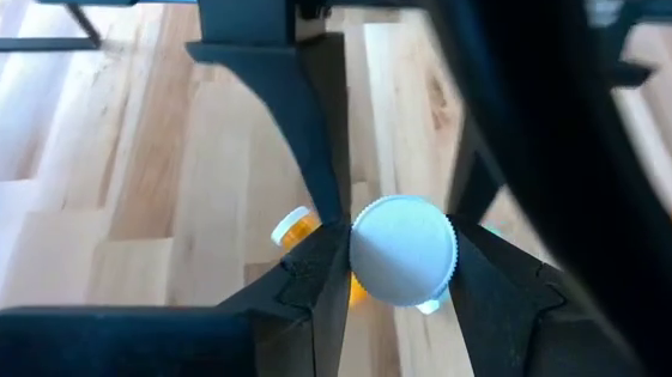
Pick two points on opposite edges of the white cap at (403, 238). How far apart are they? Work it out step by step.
Real size ≈ 2.5 cm
Edge pixels: (403, 195), (403, 305)
Size in the image = 305 - 195 = 110 px
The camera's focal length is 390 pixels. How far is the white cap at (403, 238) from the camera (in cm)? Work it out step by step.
Distance from the camera = focal length * real size / size in the image = 390 * 2.5 / 110 = 8.9 cm
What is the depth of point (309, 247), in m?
0.081
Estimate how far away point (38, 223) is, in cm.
23.8
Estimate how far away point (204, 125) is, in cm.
27.6
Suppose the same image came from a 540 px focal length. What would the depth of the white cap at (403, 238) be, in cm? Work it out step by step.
Distance from the camera = focal length * real size / size in the image = 540 * 2.5 / 110 = 12.3 cm
